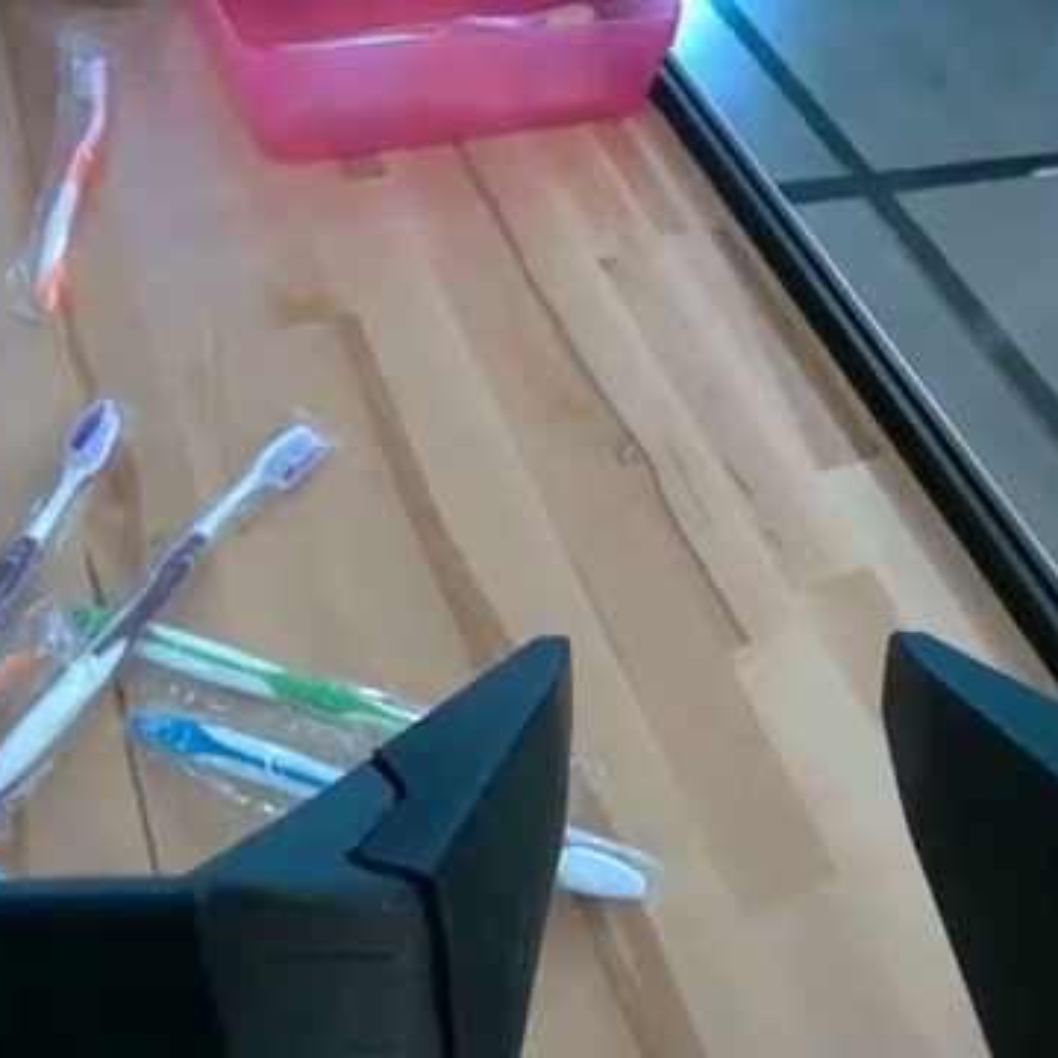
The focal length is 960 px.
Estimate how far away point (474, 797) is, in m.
0.068
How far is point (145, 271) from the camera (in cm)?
44.1
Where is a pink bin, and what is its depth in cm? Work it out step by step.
Pixel: (392, 92)
Endpoints: (227, 80), (650, 80)
Apparent size = 650 - 227 = 423 px
Actual size ≈ 23.8 cm
Depth = focal length * actual size / apparent size = 960 * 23.8 / 423 = 54.0 cm
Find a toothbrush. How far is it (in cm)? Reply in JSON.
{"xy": [295, 451], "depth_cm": 39.8}
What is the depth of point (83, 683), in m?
0.321
